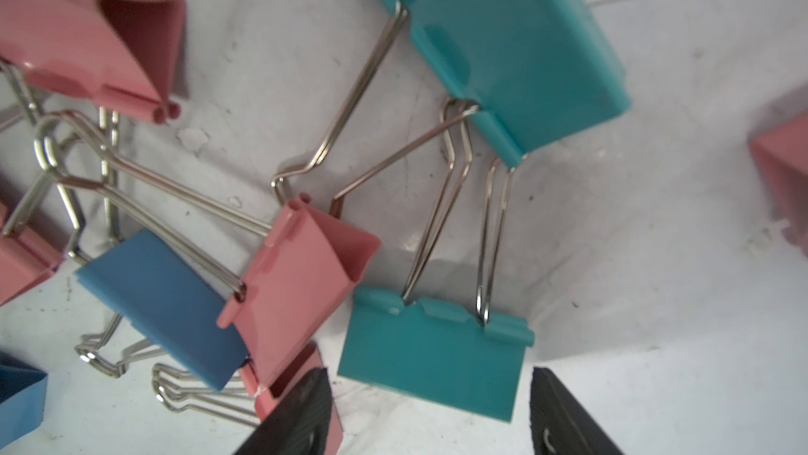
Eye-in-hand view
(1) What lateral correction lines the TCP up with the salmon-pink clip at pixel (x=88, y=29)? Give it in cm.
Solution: Left: 6.5cm
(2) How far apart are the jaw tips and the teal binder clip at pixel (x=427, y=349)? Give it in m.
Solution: Approximately 0.017m
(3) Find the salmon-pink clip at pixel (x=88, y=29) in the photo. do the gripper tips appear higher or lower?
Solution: Lower
